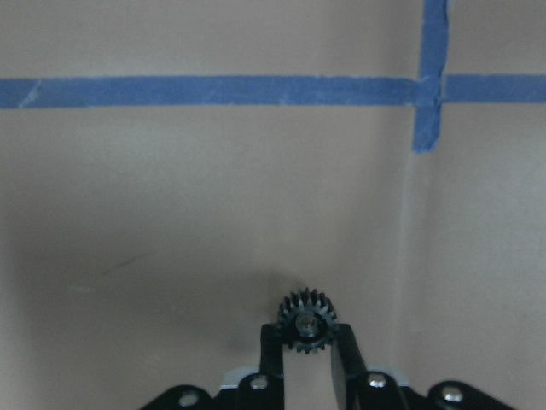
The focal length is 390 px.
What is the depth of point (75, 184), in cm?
14.9
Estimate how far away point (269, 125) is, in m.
0.148
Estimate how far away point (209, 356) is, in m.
0.168
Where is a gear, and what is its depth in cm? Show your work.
Location: (308, 326)
Edge pixels: (297, 292), (315, 350)
Size in the image = √((315 − 297)² + (350 − 292)²) = 61 px
Physical size ≈ 2.3 cm
Distance = focal length × physical size ÷ size in the image = 390 × 2.3 ÷ 61 = 14.7 cm
